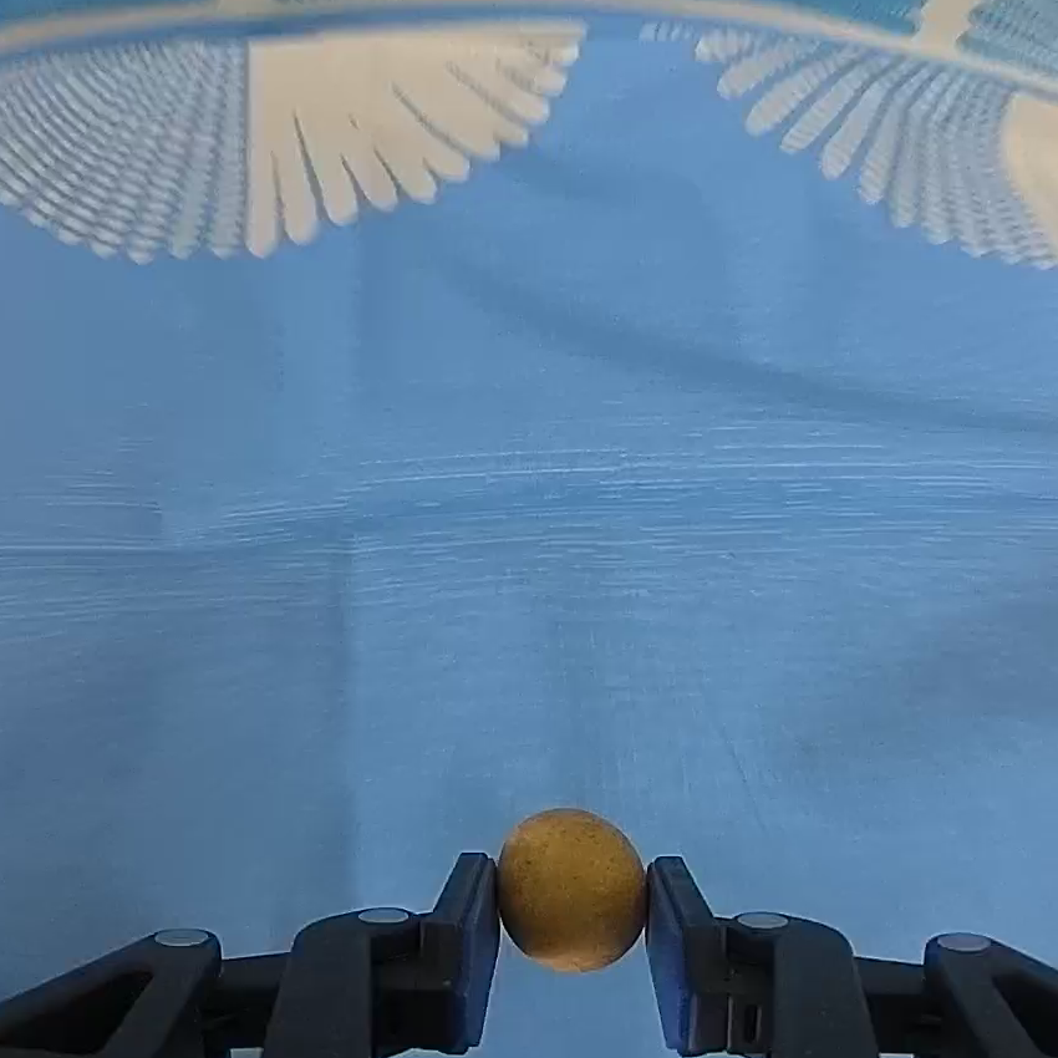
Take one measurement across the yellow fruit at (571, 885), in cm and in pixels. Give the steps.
Actual size ≈ 2.4 cm
Edges: (571, 809), (571, 971)
Size in pixels = 971 - 809 = 162 px
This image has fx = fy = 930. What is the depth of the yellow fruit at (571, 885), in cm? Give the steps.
Distance from the camera = focal length · actual size / size in pixels = 930 · 2.4 / 162 = 13.8 cm
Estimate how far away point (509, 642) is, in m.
0.232
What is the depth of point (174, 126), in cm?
27.1
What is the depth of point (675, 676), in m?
0.233
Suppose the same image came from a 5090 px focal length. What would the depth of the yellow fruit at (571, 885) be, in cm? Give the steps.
Distance from the camera = focal length · actual size / size in pixels = 5090 · 2.4 / 162 = 75.4 cm
